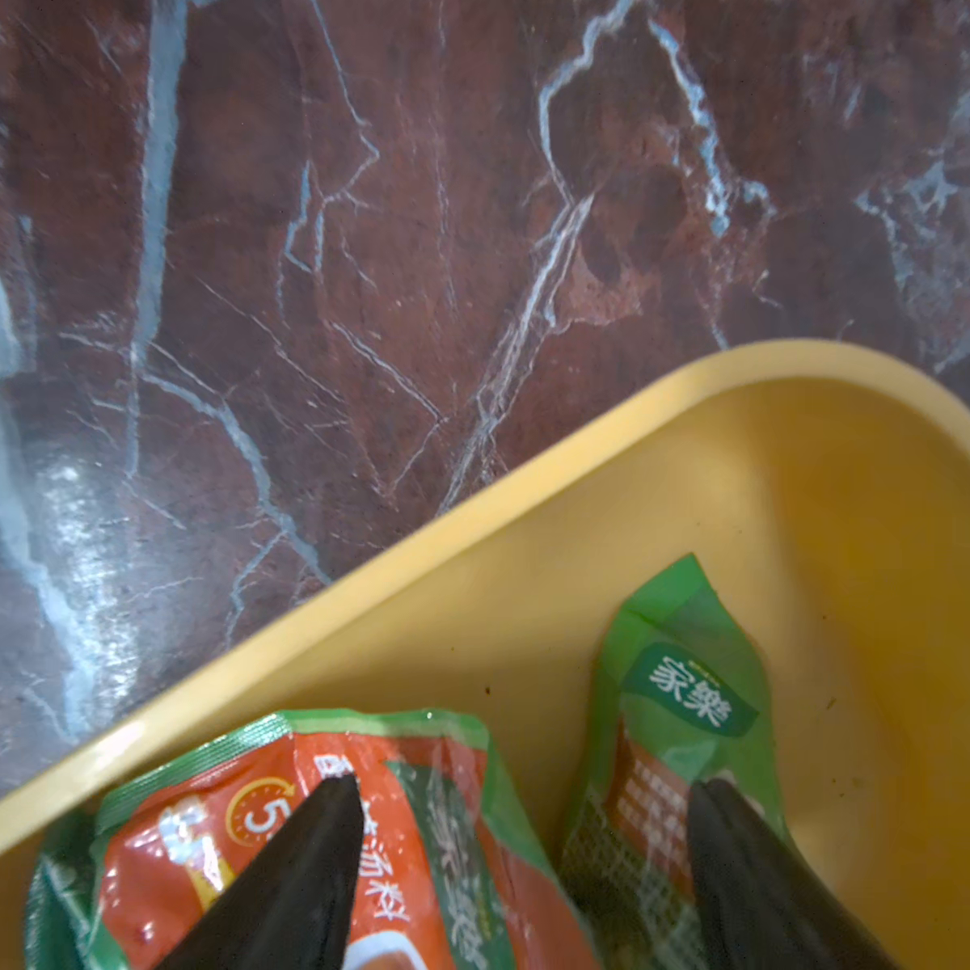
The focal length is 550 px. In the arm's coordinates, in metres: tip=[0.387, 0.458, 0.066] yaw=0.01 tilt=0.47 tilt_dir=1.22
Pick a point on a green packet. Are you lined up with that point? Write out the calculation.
Green packet: pixel (681, 692)
Where the gripper would land: (491, 688)
Gap right in the picture ≈ 0.043 m
Gap up in the picture ≈ 0.006 m
Picture right, in the arm's axes = (cos(yaw), sin(yaw)) = (cos(0.01), sin(0.01)) = (1.000, 0.010)
Picture up, in the arm's axes = (-sin(yaw), cos(yaw)) = (-0.010, 1.000)
Move = gap right × picture right + gap up × picture up = 0.043 × (1.000, 0.010) + 0.006 × (-0.010, 1.000) = (0.043, 0.006) m
New position = tip + move = (0.387, 0.458) + (0.043, 0.006) = (0.430, 0.464) m
Length of the move = √(0.043² + 0.006²) = 0.043 m
Lined up (within 0.02 m)? 0.043 ≥ 0.02, so no
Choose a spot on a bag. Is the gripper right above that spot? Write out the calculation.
Bag: pixel (460, 900)
Where the gripper would land: (491, 688)
Gap right in the picture ≈ -0.010 m
Gap up in the picture ≈ -0.024 m
Picture right, in the arm's axes = (cos(yaw), sin(yaw)) = (cos(0.01), sin(0.01)) = (1.000, 0.010)
Picture up, in the arm's axes = (-sin(yaw), cos(yaw)) = (-0.010, 1.000)
Move = gap right × picture right + gap up × picture up = -0.010 × (1.000, 0.010) + (-0.024) × (-0.010, 1.000) = (-0.010, -0.024) m
New position = tip + move = (0.387, 0.458) + (-0.010, -0.024) = (0.377, 0.434) m
Length of the move = √((-0.010)² + (-0.024)²) = 0.026 m
Lined up (within 0.02 m)? 0.026 ≥ 0.02, so no
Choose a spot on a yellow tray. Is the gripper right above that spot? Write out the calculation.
Yellow tray: pixel (929, 735)
Where the gripper would land: (491, 688)
Gap right in the picture ≈ 0.106 m
Gap up in the picture ≈ -0.006 m
Picture right, in the arm's axes = (cos(yaw), sin(yaw)) = (cos(0.01), sin(0.01)) = (1.000, 0.010)
Picture up, in the arm's axes = (-sin(yaw), cos(yaw)) = (-0.010, 1.000)
Move = gap right × picture right + gap up × picture up = 0.106 × (1.000, 0.010) + (-0.006) × (-0.010, 1.000) = (0.106, -0.005) m
New position = tip + move = (0.387, 0.458) + (0.106, -0.005) = (0.493, 0.453) m
Length of the move = √(0.106² + (-0.005)²) = 0.106 m
Lined up (within 0.02 m)? 0.106 ≥ 0.02, so no
